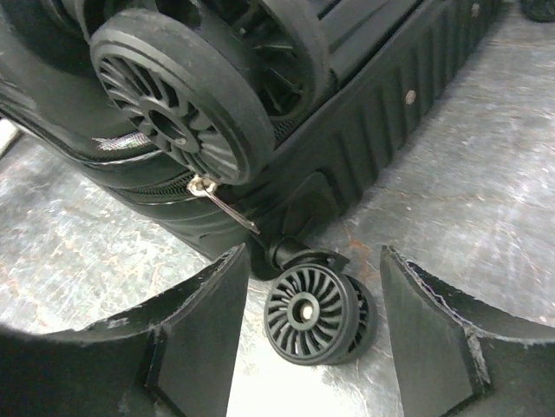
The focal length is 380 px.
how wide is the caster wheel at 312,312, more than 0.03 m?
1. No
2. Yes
2
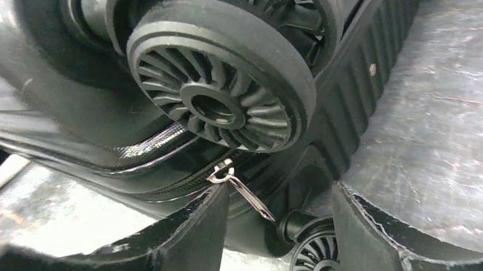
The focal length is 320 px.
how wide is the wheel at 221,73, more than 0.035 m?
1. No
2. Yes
2
